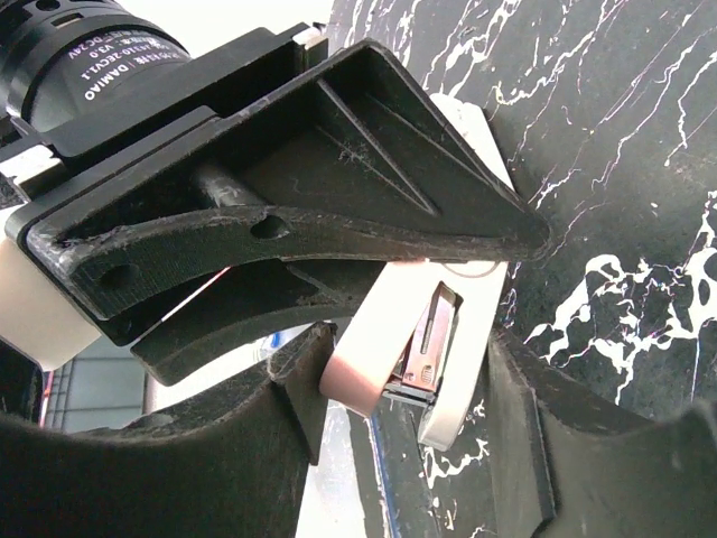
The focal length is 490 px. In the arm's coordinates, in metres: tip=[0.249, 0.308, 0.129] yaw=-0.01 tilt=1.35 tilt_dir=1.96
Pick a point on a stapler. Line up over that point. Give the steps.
Stapler: pixel (449, 337)
Where the gripper would land: (641, 345)
Offset right in the image ~ 0.020 m, after correcting for the viewing angle (in raw pixels, the point is left of the landing spot)
Offset up in the image ~ -0.004 m
Image right, in the arm's axes = (cos(yaw), sin(yaw)) = (cos(-0.01), sin(-0.01)) = (1.000, -0.010)
Image up, in the arm's axes = (-sin(yaw), cos(yaw)) = (0.010, 1.000)
Move = offset right * image right + offset up * image up = 0.020 * (1.000, -0.010) + (-0.004) * (0.010, 1.000) = (0.020, -0.004) m
New position = tip + move = (0.249, 0.308) + (0.020, -0.004) = (0.269, 0.304) m
Distance to move = sqrt(0.020**2 + (-0.004)**2) = 0.02040 m
Already lined up (within 0.02 m)? 0.02040 >= 0.02, so no
